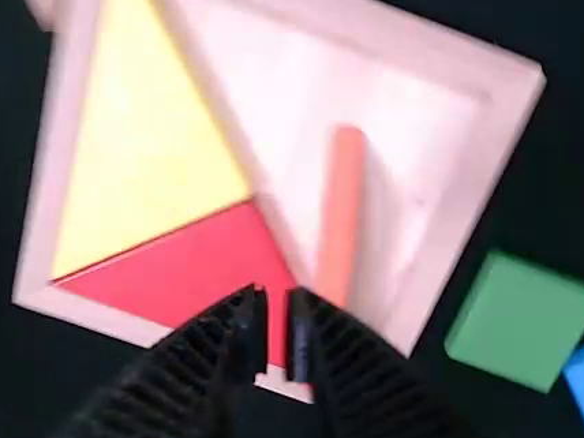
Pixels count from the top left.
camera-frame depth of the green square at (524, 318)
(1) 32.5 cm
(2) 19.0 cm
(2) 19.0 cm
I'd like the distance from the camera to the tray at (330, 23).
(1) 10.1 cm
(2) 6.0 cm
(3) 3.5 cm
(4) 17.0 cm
(4) 17.0 cm
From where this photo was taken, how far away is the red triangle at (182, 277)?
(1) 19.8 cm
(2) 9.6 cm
(1) 19.8 cm
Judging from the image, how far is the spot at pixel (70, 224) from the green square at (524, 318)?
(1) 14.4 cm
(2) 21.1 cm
(1) 14.4 cm
